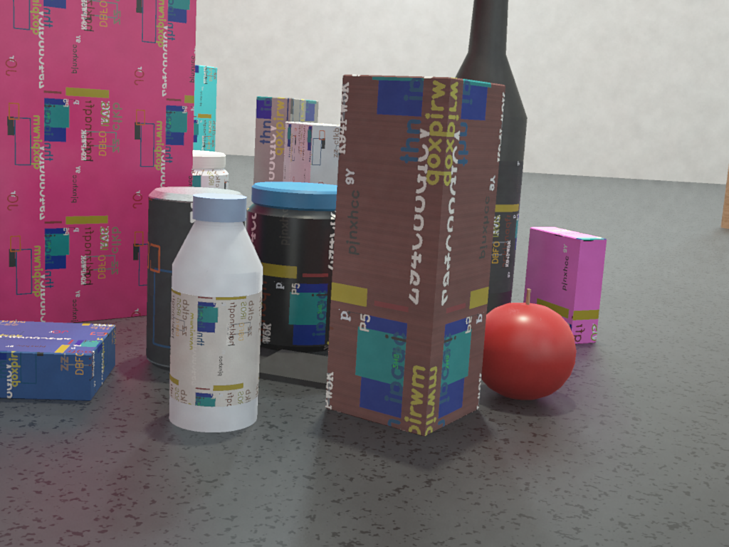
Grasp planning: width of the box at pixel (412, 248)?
0.097m
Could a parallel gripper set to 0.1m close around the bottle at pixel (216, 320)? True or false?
true
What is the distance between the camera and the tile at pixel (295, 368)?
0.617m
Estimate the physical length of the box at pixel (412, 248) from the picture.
0.202m
